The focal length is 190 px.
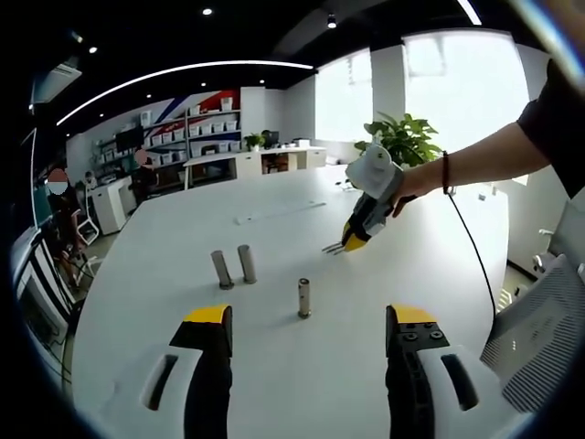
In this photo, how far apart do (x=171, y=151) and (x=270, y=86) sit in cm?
344.0

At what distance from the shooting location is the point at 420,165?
264 mm

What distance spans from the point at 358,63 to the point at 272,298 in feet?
13.25

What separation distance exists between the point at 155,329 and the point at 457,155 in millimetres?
516

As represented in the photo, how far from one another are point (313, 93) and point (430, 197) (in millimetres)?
4445

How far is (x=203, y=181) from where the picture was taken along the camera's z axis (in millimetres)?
4207

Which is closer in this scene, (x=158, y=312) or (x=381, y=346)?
(x=381, y=346)

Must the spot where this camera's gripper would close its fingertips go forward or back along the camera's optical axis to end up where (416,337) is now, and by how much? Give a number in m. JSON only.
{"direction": "back", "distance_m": 0.048}

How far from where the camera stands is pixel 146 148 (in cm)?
354.8

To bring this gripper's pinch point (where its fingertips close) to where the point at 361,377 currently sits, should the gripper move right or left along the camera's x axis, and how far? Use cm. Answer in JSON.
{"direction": "right", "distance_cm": 5.9}

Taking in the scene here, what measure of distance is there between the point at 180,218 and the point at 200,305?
0.42 metres

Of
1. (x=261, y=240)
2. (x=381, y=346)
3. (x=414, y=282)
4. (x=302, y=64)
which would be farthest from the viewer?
(x=302, y=64)

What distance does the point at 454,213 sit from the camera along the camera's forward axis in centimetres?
56.9

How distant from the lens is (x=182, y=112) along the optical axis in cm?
386.5

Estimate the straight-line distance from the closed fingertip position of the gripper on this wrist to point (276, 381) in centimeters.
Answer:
12.3

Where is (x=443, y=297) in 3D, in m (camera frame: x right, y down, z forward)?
(0.232, 0.126, 0.243)

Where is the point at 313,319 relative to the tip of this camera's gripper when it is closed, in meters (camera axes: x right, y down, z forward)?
(0.008, 0.073, 0.122)

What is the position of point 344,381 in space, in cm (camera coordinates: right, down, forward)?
(4.3, 17.1, 15.2)

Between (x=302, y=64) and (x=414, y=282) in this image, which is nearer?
(x=414, y=282)

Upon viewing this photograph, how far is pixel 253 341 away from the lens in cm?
20.2

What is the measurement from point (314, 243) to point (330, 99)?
167.51 inches

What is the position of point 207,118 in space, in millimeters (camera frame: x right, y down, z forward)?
(-2597, -2798, 4200)

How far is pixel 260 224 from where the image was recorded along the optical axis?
19.92 inches

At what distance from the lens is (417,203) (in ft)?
2.16

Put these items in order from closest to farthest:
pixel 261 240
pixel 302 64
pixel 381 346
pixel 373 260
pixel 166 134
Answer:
pixel 381 346 < pixel 373 260 < pixel 261 240 < pixel 302 64 < pixel 166 134

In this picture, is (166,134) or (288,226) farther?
(166,134)

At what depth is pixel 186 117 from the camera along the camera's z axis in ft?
12.52
